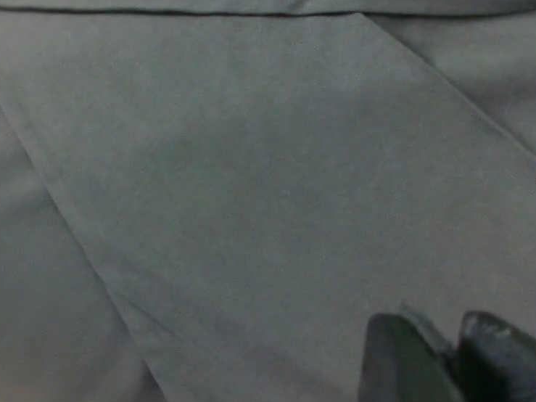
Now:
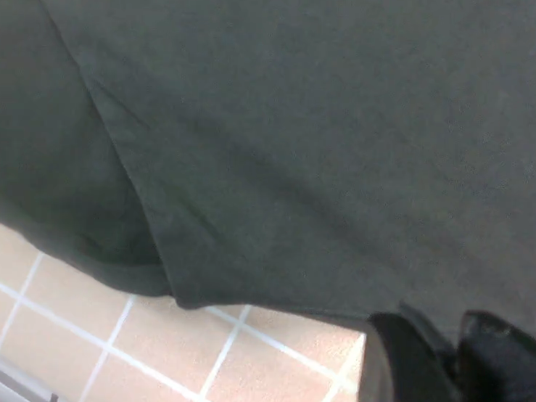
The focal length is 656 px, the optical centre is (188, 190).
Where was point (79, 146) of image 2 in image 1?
[108, 357]
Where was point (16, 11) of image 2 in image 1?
[47, 238]
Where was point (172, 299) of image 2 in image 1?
out of view
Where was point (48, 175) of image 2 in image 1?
[80, 389]
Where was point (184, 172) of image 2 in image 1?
[209, 374]
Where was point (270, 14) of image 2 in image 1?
[273, 222]
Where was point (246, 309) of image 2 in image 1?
out of view
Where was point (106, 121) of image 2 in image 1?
[133, 331]
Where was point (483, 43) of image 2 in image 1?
[467, 232]
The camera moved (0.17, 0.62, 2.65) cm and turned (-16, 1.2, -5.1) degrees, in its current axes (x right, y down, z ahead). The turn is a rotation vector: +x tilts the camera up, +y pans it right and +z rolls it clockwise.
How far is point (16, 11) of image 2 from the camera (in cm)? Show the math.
In image 1: (47, 238)
Lens distortion: small
Without the rotation = (47, 238) rotated by (16, -1.2, 5.1) degrees = (34, 39)
Shift in y = 39 - 11 = 28 px
Pixels from centre = 39 - 190 = -151 px
Depth = (focal length × move down - pixels from centre × move ahead) / shift = (656 × 0.62 - (-151) × 2.65) / 28 = (406.72 - (-400.15)) / 28 = 806.87 / 28 = 28.8 cm
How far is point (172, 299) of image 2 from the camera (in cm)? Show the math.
In image 1: out of view, so can't triangulate
Depth ≈ 30.0 cm
